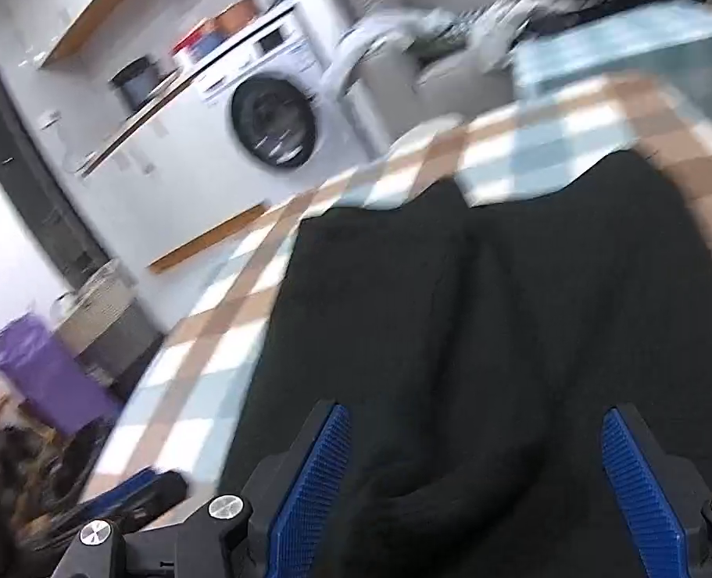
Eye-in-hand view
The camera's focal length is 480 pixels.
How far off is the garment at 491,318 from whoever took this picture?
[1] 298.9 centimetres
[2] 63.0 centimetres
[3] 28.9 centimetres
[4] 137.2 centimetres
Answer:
[3] 28.9 centimetres
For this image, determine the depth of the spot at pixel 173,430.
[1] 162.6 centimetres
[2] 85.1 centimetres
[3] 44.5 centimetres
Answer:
[3] 44.5 centimetres
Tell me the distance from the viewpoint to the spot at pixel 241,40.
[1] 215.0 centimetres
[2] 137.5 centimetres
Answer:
[1] 215.0 centimetres
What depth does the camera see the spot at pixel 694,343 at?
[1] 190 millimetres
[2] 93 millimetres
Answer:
[1] 190 millimetres
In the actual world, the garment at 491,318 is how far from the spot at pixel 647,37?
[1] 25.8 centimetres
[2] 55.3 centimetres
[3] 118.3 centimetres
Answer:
[3] 118.3 centimetres
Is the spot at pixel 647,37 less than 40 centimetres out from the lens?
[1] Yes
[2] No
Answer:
[2] No
